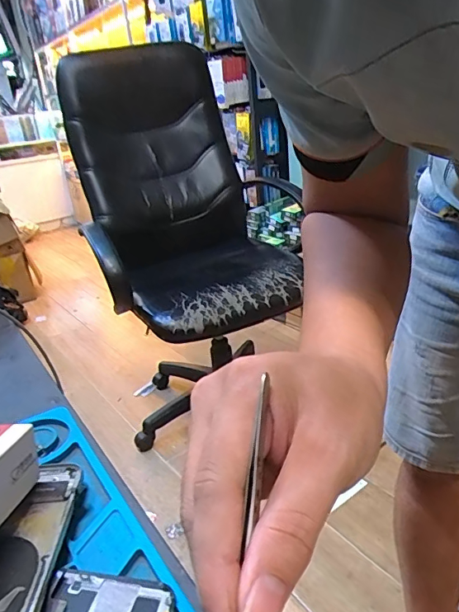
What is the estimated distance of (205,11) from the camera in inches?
82.70

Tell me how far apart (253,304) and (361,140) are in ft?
2.915

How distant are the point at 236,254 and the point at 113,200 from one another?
42.6 centimetres

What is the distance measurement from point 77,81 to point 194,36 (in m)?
1.025

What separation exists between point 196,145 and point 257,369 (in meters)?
1.460

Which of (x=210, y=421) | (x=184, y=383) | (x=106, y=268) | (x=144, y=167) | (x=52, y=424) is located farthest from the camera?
(x=184, y=383)

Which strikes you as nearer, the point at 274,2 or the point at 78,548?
the point at 78,548

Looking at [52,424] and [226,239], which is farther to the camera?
[226,239]

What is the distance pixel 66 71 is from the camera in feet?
4.374

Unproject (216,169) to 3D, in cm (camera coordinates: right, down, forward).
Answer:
(-4.4, -47.0, 159.7)

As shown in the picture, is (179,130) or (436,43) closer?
(436,43)

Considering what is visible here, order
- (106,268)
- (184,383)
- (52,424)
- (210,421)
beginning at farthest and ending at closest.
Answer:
(184,383) → (106,268) → (52,424) → (210,421)

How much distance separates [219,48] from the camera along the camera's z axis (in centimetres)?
209.9

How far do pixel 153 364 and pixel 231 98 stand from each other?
1.271m

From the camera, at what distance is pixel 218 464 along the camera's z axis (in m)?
0.176

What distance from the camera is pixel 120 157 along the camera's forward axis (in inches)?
56.30

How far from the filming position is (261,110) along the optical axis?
7.006ft

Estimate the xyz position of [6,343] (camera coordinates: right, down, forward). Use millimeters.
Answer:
(-217, 36, 450)

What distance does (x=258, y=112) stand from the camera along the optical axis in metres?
2.124

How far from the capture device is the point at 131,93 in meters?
1.425

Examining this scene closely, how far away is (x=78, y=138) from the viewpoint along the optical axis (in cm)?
137.1

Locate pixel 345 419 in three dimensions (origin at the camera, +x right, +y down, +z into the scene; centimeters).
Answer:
(5.0, 4.9, 19.9)

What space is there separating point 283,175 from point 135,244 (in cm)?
112.7
